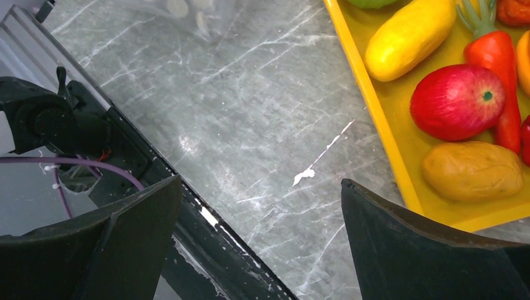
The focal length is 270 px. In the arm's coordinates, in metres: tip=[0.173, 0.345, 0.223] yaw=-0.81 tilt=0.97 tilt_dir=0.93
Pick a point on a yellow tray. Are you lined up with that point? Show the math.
Yellow tray: pixel (407, 143)
Going straight down, the gripper lands at: (306, 175)
Error right in the picture ≈ 0.121 m
Error up in the picture ≈ 0.038 m
Picture right, in the arm's axes = (cos(yaw), sin(yaw)) = (cos(-0.81), sin(-0.81)) = (0.689, -0.724)
Picture up, in the arm's axes = (-sin(yaw), cos(yaw)) = (0.724, 0.689)
Move = error right × picture right + error up × picture up = 0.121 × (0.689, -0.724) + 0.038 × (0.724, 0.689) = (0.111, -0.061) m
Goal = tip + move = (0.173, 0.345) + (0.111, -0.061) = (0.284, 0.284) m
Length of the move = √(0.111² + (-0.061)²) = 0.127 m
Lined up (within 0.02 m)? 0.127 ≥ 0.02, so no
